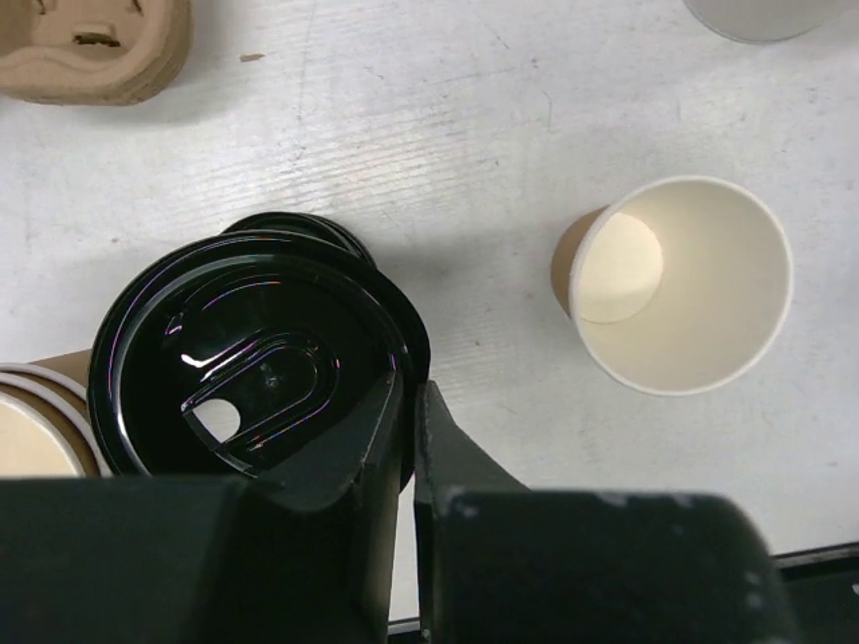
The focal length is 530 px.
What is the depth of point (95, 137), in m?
0.278
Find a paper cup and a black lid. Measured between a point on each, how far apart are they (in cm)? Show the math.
Paper cup: at (673, 281), depth ≈ 28.2 cm
Black lid: at (278, 325), depth ≈ 14.3 cm
Difference in the image plane ≈ 17.4 cm
Depth difference = 28.2 - 14.3 = 13.9 cm
Straight-line distance = √(difference in the image plane² + depth difference²) = √(17.4² + 13.9²) = 22.3 cm
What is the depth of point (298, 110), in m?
0.276
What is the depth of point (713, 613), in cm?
2.9
